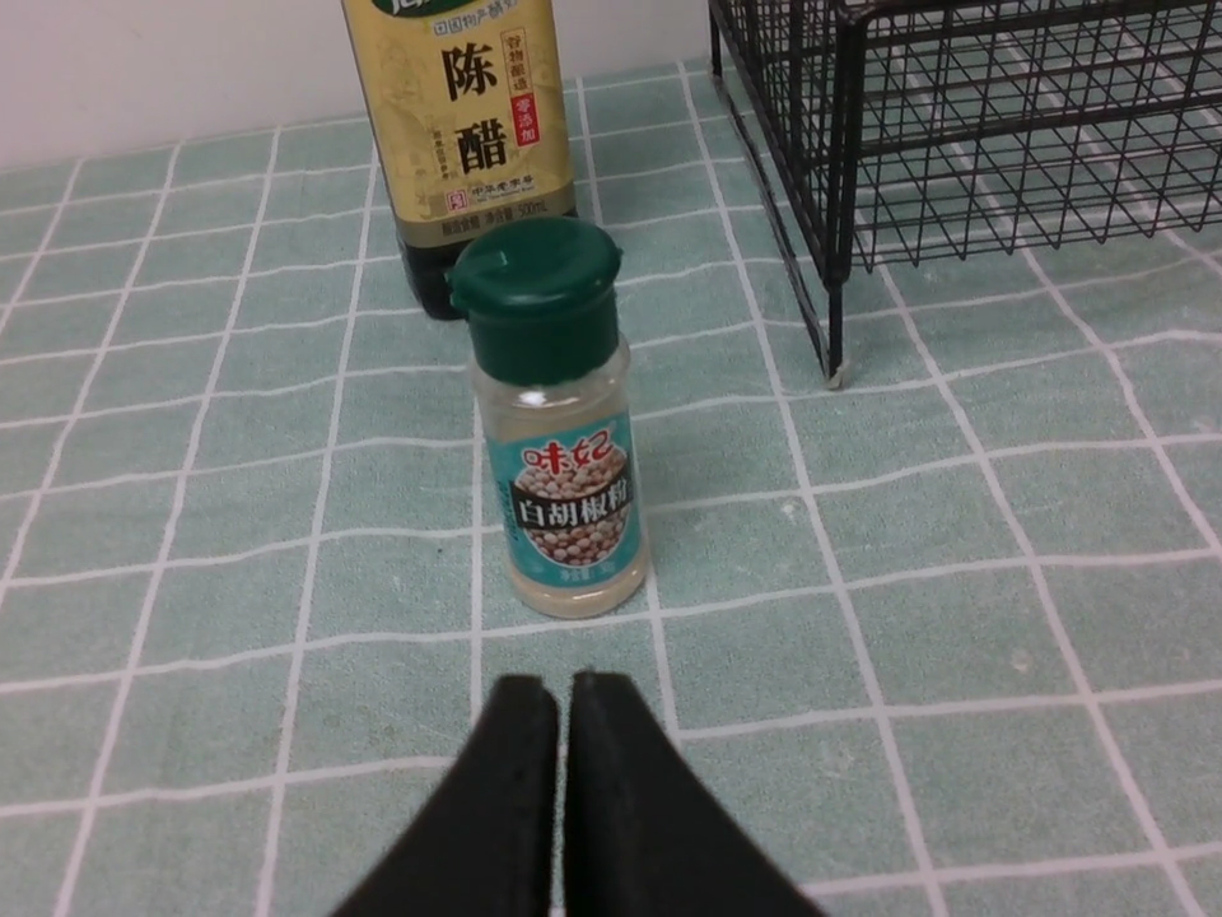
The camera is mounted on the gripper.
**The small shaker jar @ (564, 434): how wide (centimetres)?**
Around 3.5 cm, I'd say.

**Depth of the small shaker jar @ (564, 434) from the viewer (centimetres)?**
26.8 cm from the camera.

